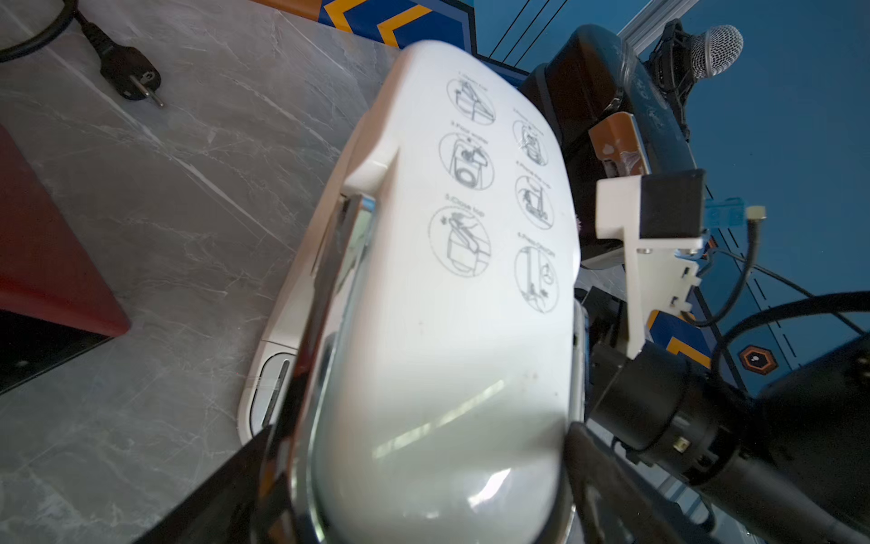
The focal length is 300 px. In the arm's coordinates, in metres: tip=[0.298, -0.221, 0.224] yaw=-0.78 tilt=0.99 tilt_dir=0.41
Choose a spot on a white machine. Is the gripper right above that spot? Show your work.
White machine: pixel (418, 342)
Where the gripper would land: (425, 439)
Offset right in the image ≈ -0.018 m
Offset up in the image ≈ 0.022 m
Image right, in the arm's axes = (cos(yaw), sin(yaw)) = (cos(-0.78), sin(-0.78)) = (0.711, -0.703)
Image up, in the arm's axes = (-sin(yaw), cos(yaw)) = (0.703, 0.711)
Move = offset right * image right + offset up * image up = -0.018 * (0.711, -0.703) + 0.022 * (0.703, 0.711) = (0.003, 0.028) m
Target = tip + move = (0.298, -0.221) + (0.003, 0.028) = (0.301, -0.193) m
Length of the move = sqrt(0.003^2 + 0.028^2) = 0.028 m
Lined up (within 0.02 m)? 0.028 >= 0.02, so no
